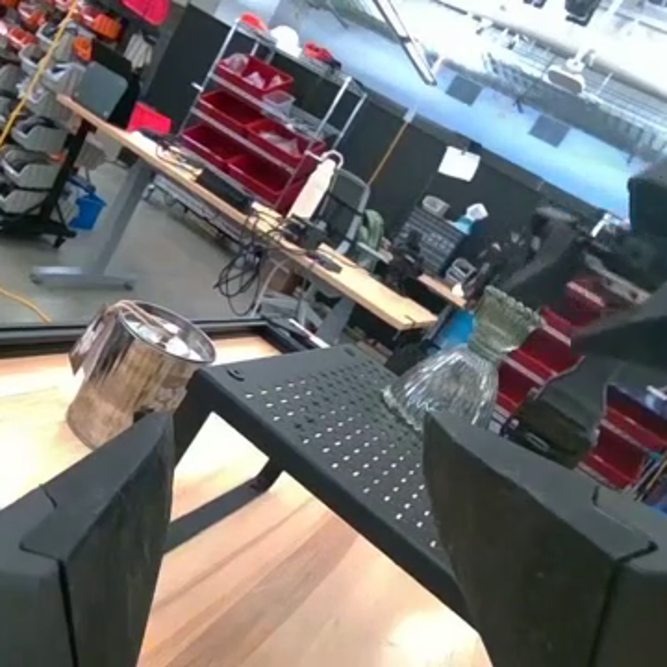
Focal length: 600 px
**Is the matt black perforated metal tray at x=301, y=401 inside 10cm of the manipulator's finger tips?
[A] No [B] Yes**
[A]

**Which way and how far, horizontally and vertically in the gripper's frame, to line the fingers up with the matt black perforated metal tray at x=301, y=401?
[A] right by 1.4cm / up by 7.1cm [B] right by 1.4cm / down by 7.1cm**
[B]

